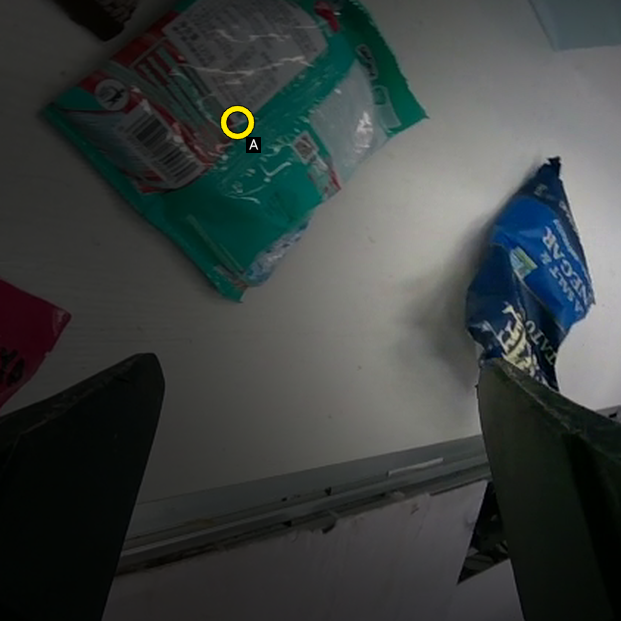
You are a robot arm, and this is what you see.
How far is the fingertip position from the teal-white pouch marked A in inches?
6

